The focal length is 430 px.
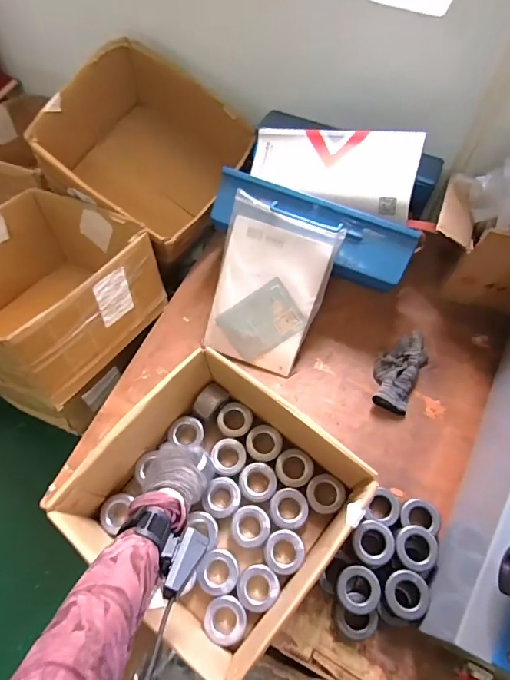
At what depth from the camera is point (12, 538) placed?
5.021 feet

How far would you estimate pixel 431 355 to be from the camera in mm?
796

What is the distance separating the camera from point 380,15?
65.7cm

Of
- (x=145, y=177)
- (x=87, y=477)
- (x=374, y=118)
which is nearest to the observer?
(x=87, y=477)

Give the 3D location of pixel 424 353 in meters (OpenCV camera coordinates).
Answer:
(0.313, 0.027, 0.796)

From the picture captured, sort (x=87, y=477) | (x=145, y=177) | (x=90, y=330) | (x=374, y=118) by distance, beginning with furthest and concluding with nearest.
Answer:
(x=145, y=177), (x=374, y=118), (x=90, y=330), (x=87, y=477)

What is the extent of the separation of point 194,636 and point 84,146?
3.012ft

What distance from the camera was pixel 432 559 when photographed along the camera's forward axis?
598 mm

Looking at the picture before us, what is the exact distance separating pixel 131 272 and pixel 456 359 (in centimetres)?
60.7

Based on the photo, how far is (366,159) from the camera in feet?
2.372

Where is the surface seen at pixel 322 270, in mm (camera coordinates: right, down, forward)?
(113, -115, 727)

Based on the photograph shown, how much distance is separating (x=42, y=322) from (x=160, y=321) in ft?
0.831

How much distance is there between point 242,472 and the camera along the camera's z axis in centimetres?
67.8

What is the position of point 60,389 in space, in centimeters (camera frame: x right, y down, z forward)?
(-33.0, 8.6, 71.1)

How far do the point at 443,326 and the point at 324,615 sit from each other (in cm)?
53.7

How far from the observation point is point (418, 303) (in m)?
0.837

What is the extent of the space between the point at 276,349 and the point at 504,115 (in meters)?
0.507

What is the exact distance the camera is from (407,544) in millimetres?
632

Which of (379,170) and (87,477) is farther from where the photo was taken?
(379,170)

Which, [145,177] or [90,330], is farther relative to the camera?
[145,177]

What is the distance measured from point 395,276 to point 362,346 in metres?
0.160

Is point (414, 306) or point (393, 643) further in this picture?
point (414, 306)

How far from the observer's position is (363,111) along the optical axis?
0.792m
